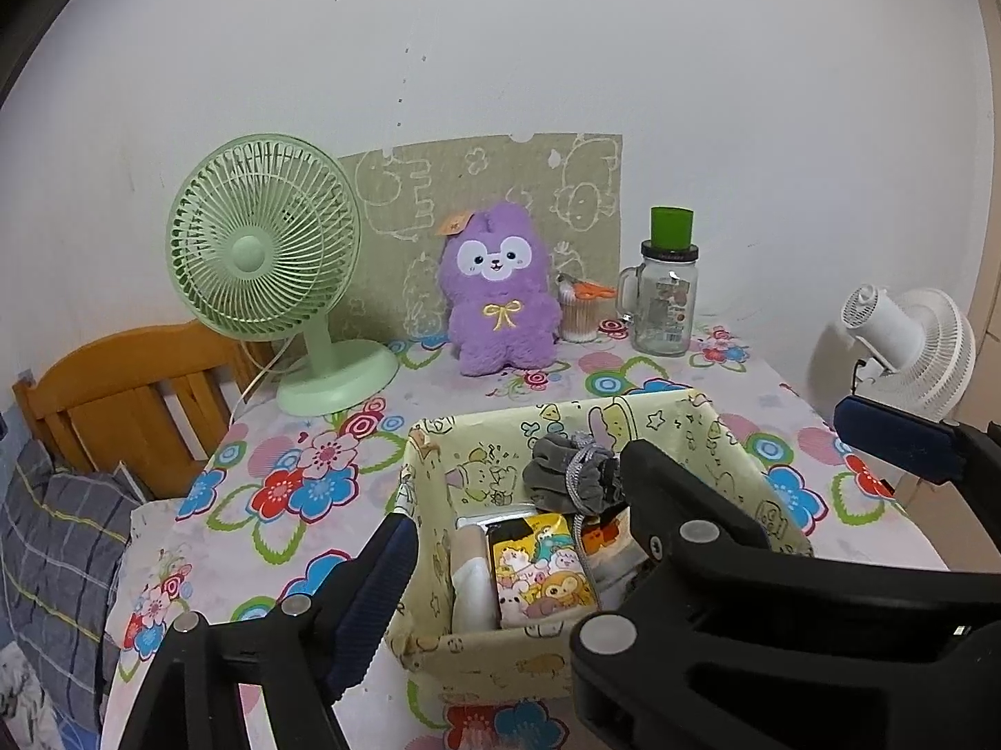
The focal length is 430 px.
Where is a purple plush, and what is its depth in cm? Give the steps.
Position in the image: (492, 274)
Opposite edges: (449, 298), (547, 280)
Apparent size = sqrt((547 - 449)^2 + (298 - 280)^2) = 100 px
Actual size: about 12.2 cm
Distance from the camera = focal length * actual size / apparent size = 430 * 12.2 / 100 = 52.5 cm
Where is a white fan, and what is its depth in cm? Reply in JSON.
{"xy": [917, 336], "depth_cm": 53.9}
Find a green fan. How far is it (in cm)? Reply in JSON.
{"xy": [266, 218], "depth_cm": 28.6}
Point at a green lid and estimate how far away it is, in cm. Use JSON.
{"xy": [672, 224], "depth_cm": 45.1}
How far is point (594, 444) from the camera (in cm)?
25.0
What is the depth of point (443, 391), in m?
0.481
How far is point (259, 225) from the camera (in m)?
0.285
